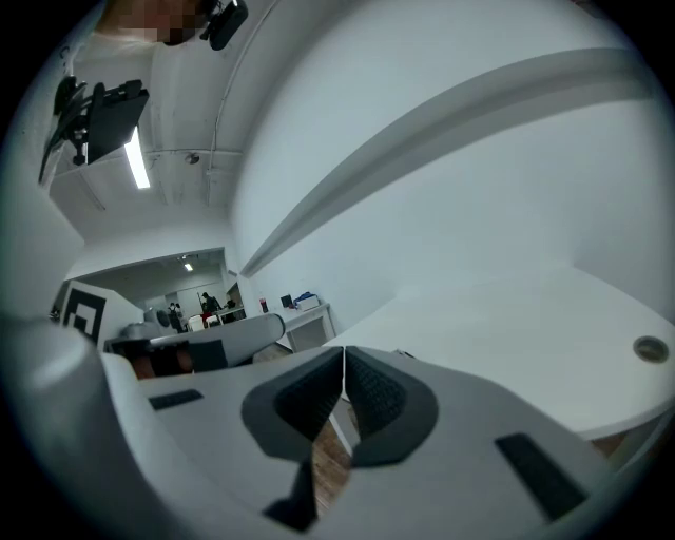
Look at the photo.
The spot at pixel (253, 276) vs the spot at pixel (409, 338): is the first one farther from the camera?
yes
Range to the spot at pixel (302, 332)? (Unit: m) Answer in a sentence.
It's 1.69 metres away.
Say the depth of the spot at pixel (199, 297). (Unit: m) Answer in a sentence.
I'd estimate 4.65 metres.
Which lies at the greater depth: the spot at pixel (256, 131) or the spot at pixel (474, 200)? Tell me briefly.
The spot at pixel (256, 131), I'd say.
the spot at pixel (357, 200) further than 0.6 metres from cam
yes
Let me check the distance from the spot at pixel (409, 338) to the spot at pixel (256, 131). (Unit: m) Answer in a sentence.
It's about 2.45 metres.
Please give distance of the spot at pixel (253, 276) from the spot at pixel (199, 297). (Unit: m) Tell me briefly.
4.05 metres or so.
